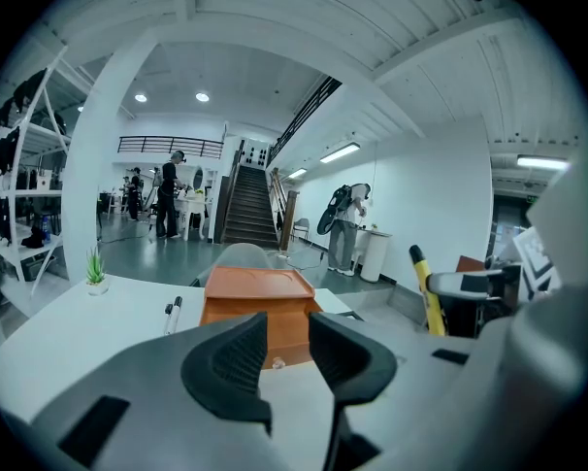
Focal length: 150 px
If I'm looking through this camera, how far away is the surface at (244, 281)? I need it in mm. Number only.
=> 329
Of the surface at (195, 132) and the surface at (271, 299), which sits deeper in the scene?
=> surface at (195, 132)
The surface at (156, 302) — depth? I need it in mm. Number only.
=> 246
